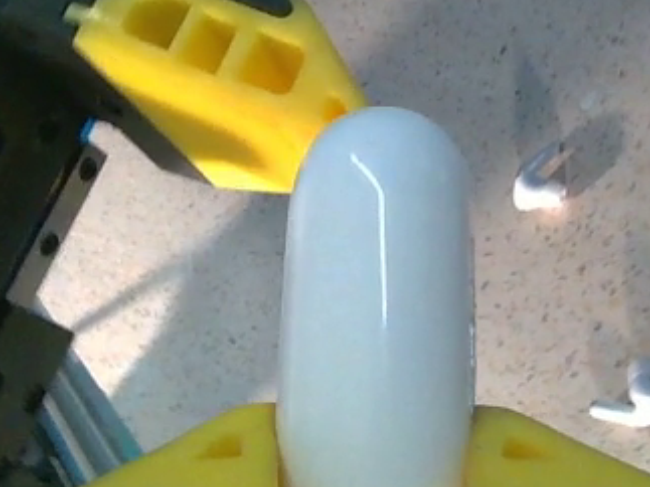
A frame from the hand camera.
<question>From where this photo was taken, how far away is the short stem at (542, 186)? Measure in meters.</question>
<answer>0.337 metres</answer>
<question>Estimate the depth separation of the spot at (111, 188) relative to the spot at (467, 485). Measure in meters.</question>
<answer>0.561 metres</answer>
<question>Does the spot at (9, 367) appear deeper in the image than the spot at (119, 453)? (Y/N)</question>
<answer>N</answer>
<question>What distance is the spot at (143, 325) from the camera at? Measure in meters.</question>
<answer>0.535 metres</answer>
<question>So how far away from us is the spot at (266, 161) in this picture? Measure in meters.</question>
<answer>0.142 metres</answer>
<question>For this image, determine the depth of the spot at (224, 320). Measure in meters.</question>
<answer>0.478 metres</answer>
